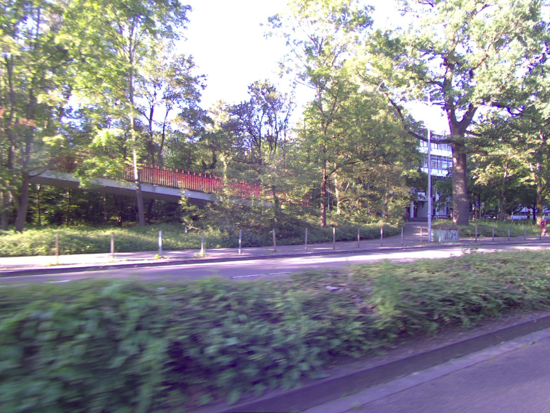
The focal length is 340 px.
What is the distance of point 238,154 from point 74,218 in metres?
15.9

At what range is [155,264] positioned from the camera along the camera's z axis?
10.6 m

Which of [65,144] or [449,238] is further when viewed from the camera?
[449,238]

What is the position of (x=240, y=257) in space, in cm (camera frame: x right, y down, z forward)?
(-128, 180, 1234)

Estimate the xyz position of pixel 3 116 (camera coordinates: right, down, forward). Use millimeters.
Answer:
(-10010, -3171, 11990)

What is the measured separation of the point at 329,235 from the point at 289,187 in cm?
379

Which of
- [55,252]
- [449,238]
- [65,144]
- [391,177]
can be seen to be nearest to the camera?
[55,252]

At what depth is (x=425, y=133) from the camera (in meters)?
23.5

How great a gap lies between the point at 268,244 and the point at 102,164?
9.62 meters

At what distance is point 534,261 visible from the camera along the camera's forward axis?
6.31m

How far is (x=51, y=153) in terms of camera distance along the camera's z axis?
11624mm

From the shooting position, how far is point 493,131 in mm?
27792

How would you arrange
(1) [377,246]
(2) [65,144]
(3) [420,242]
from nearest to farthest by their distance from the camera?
1. (2) [65,144]
2. (1) [377,246]
3. (3) [420,242]

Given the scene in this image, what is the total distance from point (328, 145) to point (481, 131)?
16.0 meters

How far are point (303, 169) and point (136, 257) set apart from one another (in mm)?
8706

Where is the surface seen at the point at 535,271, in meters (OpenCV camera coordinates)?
(4.34, 1.05, 5.89)

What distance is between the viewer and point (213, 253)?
40.8 ft

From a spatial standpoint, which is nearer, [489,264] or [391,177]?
[489,264]

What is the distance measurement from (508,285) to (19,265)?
1153 centimetres

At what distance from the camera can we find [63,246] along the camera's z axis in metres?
12.2

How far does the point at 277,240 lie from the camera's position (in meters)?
16.9

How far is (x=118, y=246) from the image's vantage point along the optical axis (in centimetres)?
1314

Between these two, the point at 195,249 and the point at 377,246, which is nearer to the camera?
the point at 195,249
